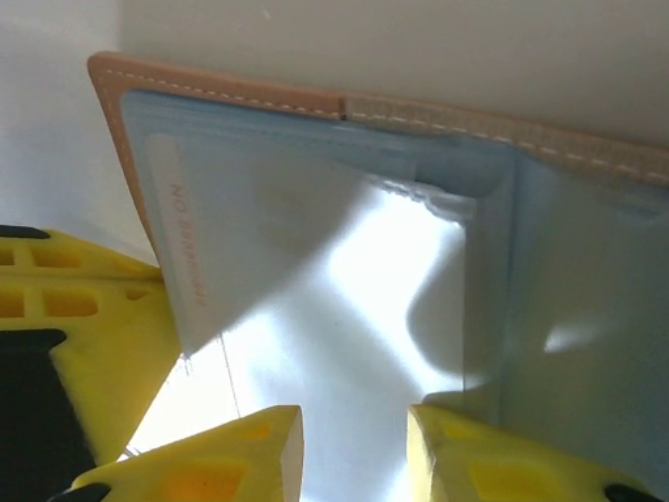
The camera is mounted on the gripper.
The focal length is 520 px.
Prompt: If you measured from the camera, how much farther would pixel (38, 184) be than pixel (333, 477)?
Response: Around 4.1 cm.

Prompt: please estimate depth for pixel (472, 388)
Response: Around 8.2 cm.

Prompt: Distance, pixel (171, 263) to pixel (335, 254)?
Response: Around 4.2 cm.

